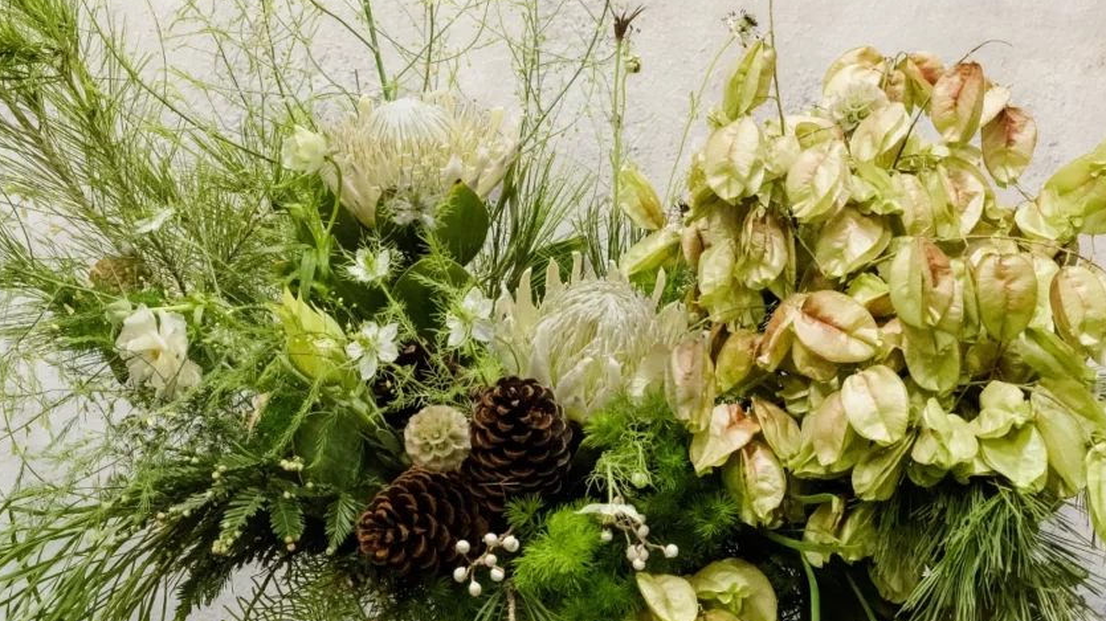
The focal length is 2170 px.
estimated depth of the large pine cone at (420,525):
1.30 m
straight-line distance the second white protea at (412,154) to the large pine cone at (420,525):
0.26 m
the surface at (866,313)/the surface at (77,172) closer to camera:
the surface at (866,313)
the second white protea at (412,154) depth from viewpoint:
1.41 m
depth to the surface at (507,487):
1.33 m
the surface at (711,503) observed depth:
1.35 m
